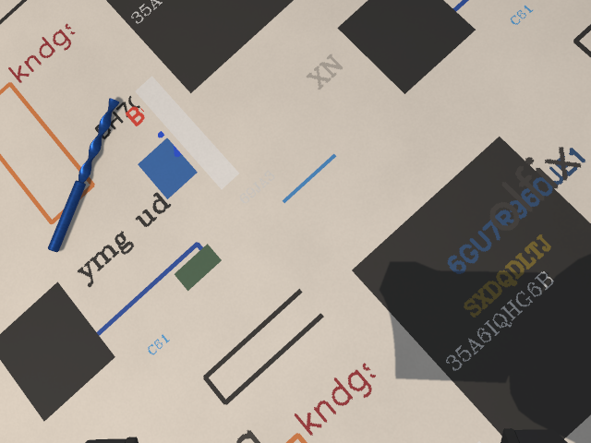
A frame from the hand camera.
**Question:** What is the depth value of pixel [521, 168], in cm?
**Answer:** 16.7 cm

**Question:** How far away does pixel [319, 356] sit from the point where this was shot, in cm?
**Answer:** 16.9 cm

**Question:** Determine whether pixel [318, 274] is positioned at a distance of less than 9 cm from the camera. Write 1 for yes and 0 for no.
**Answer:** 0

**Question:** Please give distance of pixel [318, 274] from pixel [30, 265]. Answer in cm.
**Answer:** 9.7 cm

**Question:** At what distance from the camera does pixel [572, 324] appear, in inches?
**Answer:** 6.3 in

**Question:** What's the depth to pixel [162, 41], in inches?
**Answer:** 7.6 in

